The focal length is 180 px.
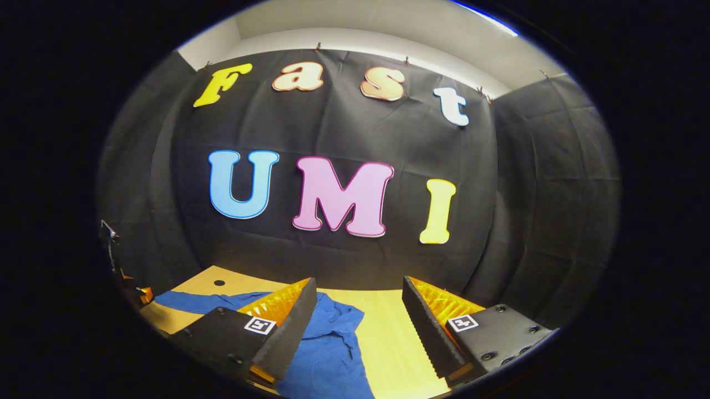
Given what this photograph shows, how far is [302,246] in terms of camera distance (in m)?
0.658

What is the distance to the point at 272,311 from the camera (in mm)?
80

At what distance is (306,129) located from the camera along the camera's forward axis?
0.607 meters

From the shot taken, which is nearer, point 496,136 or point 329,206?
point 329,206

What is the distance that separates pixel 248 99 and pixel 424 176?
2.890 feet

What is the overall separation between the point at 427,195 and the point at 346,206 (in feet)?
1.107

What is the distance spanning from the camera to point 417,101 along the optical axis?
676mm

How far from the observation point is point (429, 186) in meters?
0.694

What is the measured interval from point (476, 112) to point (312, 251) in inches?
47.69

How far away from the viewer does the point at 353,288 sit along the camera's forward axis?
2.352ft

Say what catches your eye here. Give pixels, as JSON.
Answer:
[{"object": "black booth cloth", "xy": [527, 221]}, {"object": "jacket", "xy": [333, 343]}]

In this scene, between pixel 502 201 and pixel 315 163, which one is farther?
pixel 502 201

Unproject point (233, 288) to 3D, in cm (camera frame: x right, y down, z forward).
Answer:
(-51.0, 39.7, 52.1)

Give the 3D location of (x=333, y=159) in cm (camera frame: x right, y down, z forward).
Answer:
(-8.6, -18.6, 63.0)

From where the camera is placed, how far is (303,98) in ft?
1.940

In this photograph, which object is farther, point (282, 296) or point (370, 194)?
point (370, 194)

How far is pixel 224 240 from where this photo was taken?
2.016 ft

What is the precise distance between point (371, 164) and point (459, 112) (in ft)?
2.125
